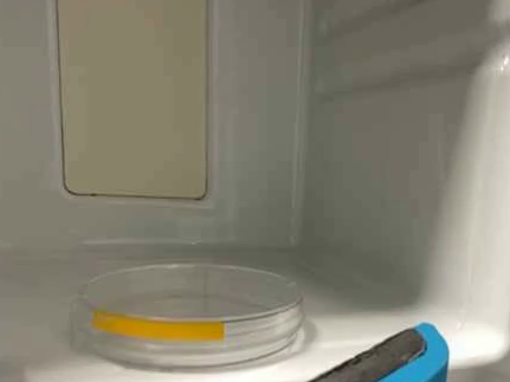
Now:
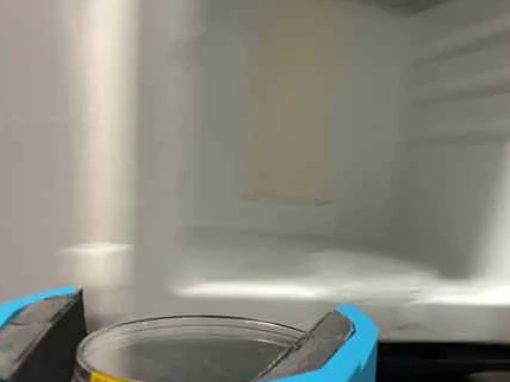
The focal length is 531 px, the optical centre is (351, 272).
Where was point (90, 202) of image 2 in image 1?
out of view
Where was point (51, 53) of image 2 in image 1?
out of view
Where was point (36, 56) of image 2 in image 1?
out of view
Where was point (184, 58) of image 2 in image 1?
out of view
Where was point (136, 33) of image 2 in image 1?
out of view
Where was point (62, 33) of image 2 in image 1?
out of view
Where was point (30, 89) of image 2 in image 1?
out of view
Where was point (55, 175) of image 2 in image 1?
out of view
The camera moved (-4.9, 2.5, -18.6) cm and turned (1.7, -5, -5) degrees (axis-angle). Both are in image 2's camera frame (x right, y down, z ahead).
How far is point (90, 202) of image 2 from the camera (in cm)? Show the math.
Match in image 1: out of view, so can't triangulate
Depth by eye ≈ 31.1 cm
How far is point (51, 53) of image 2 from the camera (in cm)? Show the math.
Match in image 1: out of view, so can't triangulate
Depth by eye ≈ 30.5 cm
